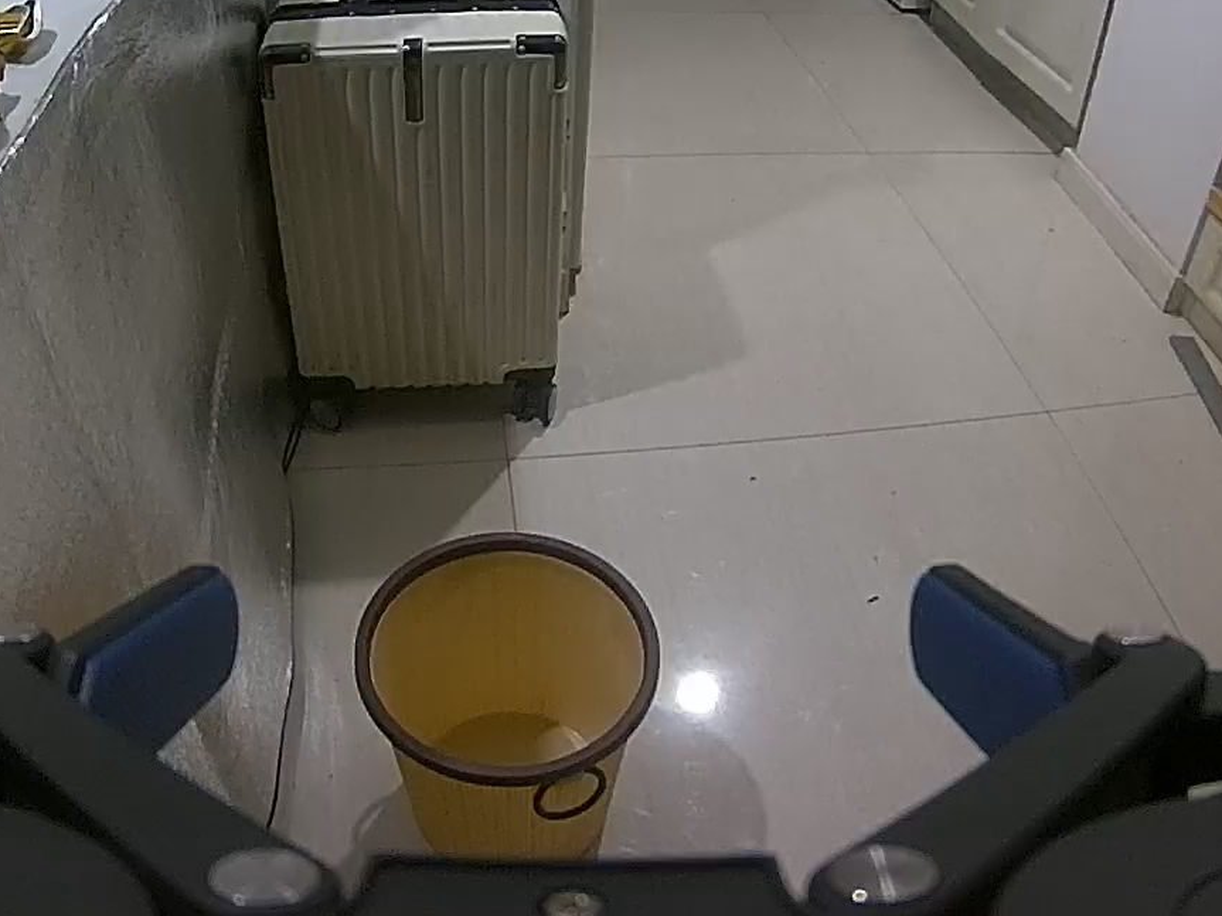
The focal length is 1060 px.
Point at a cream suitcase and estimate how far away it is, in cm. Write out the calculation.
Pixel: (419, 183)
Edges: (273, 196), (571, 196)
Size in pixels = 571 - 273 = 298 px
Real size ≈ 34.8 cm
Depth = focal length × real size / size in pixels = 1060 × 34.8 / 298 = 123.8 cm
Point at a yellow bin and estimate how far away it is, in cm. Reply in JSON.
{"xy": [511, 693], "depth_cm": 101.0}
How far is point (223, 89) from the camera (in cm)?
96.7
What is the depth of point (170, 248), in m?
0.761
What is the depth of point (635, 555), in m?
1.248
